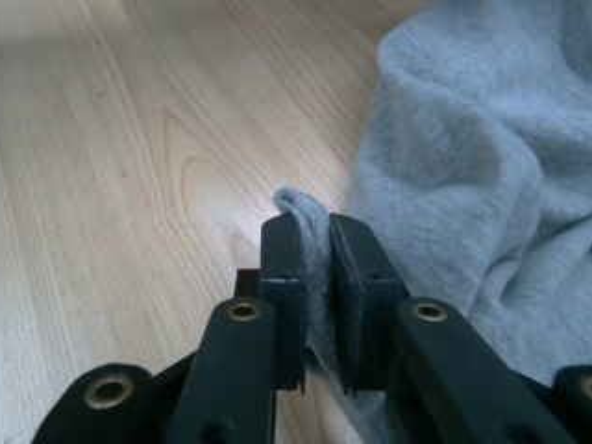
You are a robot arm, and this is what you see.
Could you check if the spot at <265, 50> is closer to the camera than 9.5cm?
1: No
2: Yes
1
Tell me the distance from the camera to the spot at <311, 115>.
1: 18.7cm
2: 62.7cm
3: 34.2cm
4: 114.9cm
1
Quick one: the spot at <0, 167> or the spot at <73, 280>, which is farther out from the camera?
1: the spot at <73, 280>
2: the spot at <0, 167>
2
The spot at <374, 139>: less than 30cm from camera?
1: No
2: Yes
2
